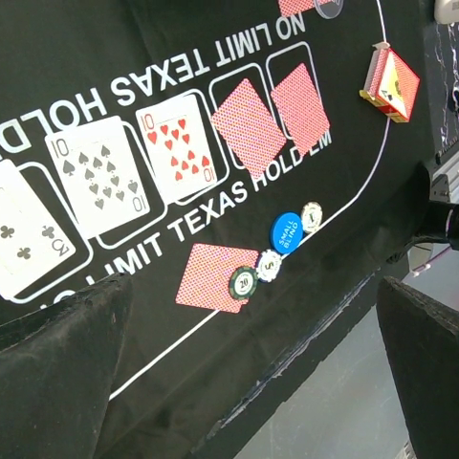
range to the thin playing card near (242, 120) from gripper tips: 308 mm
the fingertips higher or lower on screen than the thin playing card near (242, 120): lower
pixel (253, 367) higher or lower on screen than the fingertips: lower
